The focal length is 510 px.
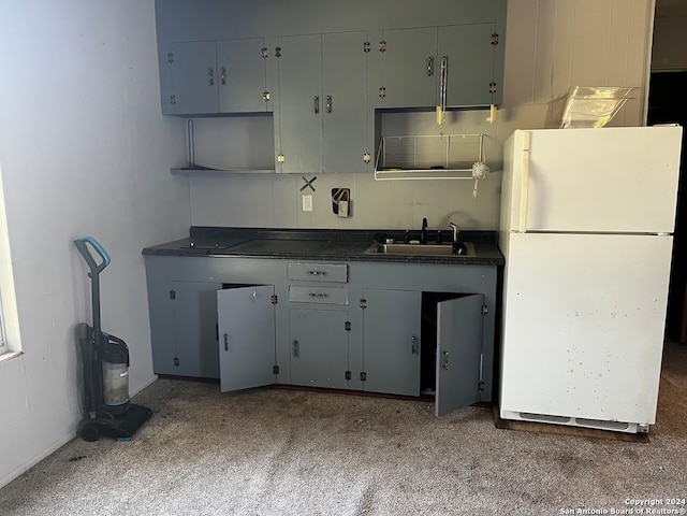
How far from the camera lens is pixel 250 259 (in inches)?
123

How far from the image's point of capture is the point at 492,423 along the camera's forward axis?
2791mm

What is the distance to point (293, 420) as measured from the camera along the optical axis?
283 cm

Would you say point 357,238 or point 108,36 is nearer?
point 108,36

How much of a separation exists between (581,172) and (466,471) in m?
1.50

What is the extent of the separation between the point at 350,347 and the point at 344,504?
1.07 m

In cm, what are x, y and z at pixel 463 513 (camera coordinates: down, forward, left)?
(102, 205, -48)

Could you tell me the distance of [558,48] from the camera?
3.17 meters

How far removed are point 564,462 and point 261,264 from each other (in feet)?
6.32

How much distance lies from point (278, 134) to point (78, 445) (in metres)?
2.07

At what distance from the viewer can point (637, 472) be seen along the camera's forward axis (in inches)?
91.3

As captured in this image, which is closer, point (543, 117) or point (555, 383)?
point (555, 383)

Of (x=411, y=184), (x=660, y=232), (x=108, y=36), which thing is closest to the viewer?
(x=660, y=232)

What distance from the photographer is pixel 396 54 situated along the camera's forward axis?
9.87ft

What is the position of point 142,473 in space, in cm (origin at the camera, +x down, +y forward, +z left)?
(99, 235, 92)

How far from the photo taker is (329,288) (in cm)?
305

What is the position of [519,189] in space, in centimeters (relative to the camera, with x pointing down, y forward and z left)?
(-34, 252, -87)

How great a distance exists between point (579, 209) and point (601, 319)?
565 mm

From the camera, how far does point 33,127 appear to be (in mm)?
2367

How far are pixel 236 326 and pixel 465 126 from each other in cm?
191

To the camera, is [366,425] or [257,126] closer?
[366,425]

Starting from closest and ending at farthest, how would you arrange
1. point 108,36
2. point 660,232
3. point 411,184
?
point 660,232 → point 108,36 → point 411,184

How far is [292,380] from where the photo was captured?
3182 millimetres
